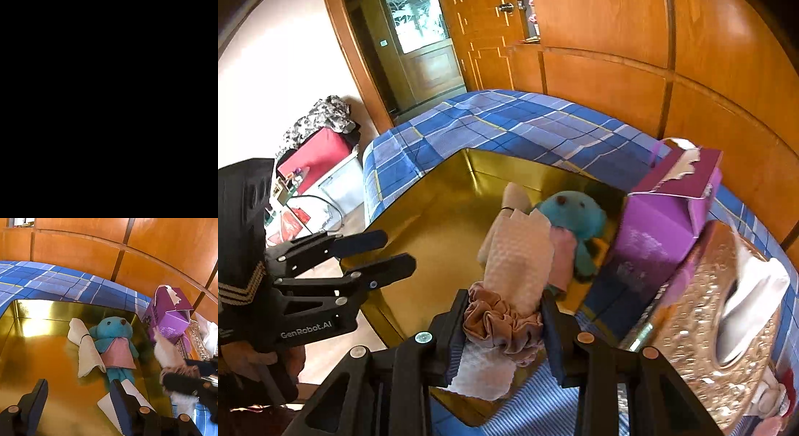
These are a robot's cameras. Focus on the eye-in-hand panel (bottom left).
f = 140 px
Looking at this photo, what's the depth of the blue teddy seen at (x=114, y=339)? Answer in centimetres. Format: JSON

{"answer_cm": 25.5}

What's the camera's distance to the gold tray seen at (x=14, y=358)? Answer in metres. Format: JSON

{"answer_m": 0.204}

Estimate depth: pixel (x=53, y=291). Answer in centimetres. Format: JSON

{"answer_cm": 38.9}

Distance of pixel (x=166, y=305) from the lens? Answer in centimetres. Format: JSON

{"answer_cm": 24.8}

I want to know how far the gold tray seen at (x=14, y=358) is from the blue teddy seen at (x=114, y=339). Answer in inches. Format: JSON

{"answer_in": 7.2}

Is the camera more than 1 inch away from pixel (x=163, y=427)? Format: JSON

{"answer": true}

